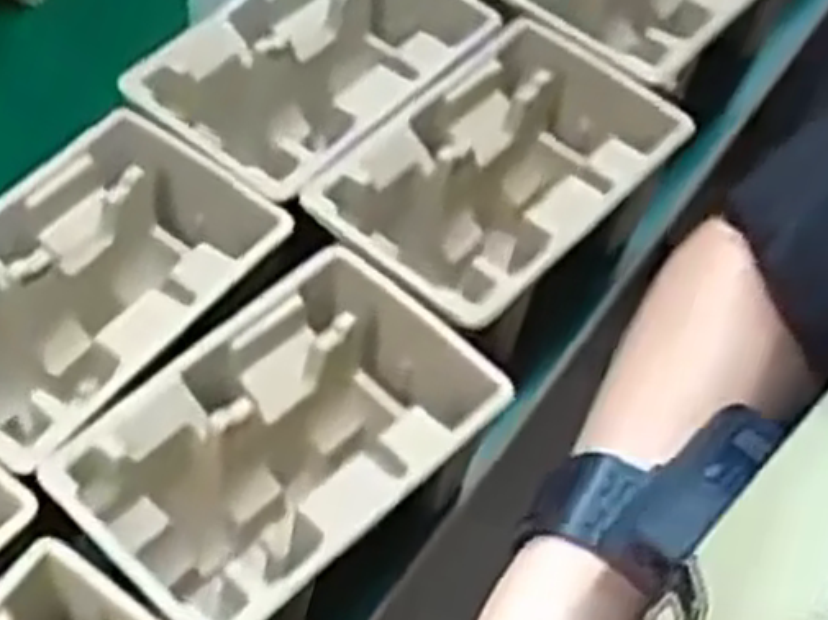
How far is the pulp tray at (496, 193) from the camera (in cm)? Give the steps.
Edges: (384, 270), (608, 64)
Actual size: about 19.8 cm
Size in pixels = sqrt((608 - 384)^2 + (270 - 64)^2) = 304 px
Focal length: about 1220 px
Distance = focal length * actual size / size in pixels = 1220 * 19.8 / 304 = 79.5 cm
